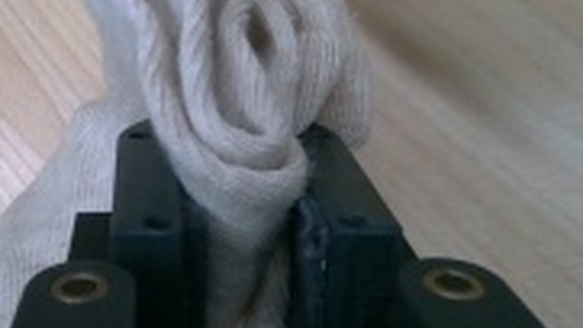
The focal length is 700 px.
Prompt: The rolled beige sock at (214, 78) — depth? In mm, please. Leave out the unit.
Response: 87

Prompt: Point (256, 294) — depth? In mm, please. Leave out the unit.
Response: 94

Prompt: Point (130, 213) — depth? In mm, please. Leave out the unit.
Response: 74

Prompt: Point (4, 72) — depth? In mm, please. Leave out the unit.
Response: 164

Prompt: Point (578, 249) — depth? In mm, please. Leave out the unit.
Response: 138

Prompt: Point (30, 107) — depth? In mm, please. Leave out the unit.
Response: 161

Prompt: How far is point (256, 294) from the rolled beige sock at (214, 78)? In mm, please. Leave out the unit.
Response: 29

